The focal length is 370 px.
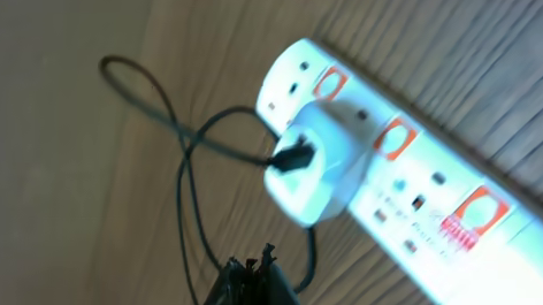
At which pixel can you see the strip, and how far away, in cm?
[436,210], 18.9 cm

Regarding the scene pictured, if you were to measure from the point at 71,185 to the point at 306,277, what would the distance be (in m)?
0.45

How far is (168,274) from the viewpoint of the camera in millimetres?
482

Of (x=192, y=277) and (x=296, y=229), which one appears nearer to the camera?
(x=296, y=229)

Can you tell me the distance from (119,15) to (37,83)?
0.426 ft

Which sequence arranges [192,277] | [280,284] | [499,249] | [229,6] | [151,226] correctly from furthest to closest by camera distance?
[151,226]
[192,277]
[229,6]
[499,249]
[280,284]

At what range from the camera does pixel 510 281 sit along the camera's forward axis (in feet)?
0.55

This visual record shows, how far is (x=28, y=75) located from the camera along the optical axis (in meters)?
0.43

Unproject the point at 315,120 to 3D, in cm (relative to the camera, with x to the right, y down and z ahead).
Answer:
(2.4, -1.7, 20.1)

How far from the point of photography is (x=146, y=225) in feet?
1.71

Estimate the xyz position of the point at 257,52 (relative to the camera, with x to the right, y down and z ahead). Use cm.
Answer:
(-1.2, -8.5, 31.5)

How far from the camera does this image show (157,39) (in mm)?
443

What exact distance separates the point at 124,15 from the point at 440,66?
14.88 inches

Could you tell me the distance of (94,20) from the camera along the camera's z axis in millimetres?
426

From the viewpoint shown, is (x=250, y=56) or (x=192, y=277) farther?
(x=192, y=277)

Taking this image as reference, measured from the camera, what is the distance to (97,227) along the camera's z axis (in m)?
0.69

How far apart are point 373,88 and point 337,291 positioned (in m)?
0.15

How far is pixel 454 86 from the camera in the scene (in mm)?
202
